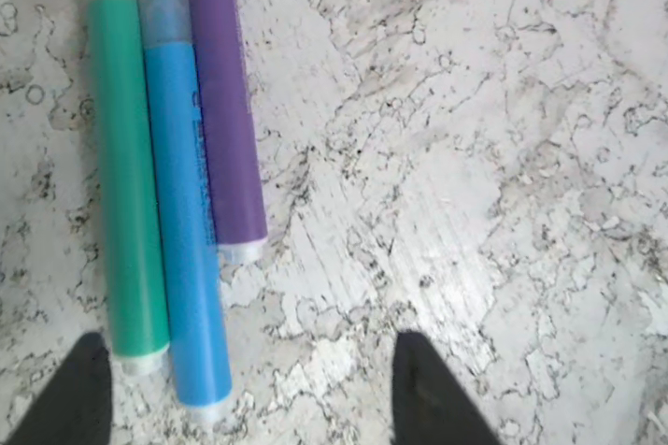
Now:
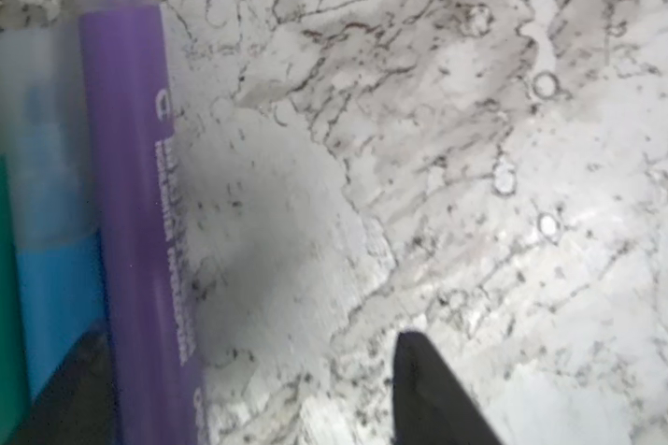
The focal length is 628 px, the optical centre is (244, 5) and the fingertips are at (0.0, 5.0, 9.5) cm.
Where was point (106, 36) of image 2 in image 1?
out of view
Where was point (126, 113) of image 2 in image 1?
out of view
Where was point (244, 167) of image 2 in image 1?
[272, 21]
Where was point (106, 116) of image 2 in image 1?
out of view
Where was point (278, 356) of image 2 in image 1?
[295, 135]
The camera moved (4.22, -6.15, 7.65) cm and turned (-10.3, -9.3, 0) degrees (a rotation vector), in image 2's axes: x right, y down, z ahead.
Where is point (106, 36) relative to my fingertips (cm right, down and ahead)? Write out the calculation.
In image 1: out of view, so can't triangulate
Estimated depth ≈ 11.2 cm
Right of the camera = (x - centre x) · depth / focal length = (106 - 244) · 11.2 / 628 = -2.5 cm
Down from the camera = (y - centre y) · depth / focal length = (36 - 5) · 11.2 / 628 = 0.6 cm
From the fingertips = (right, down, depth) - fingertips = (-2.5, 0.6, 11.2) - (0.0, 5.0, 9.5) = (-2.5, -4.4, 1.7) cm
Would the fingertips close on that exact spot? no
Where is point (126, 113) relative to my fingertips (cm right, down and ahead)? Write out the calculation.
In image 1: out of view, so can't triangulate
Estimated depth ≈ 11.1 cm
Right of the camera = (x - centre x) · depth / focal length = (126 - 244) · 11.1 / 628 = -2.1 cm
Down from the camera = (y - centre y) · depth / focal length = (113 - 5) · 11.1 / 628 = 1.9 cm
From the fingertips = (right, down, depth) - fingertips = (-2.1, 1.9, 11.1) - (0.0, 5.0, 9.5) = (-2.1, -3.1, 1.6) cm
Would the fingertips close on that exact spot? no
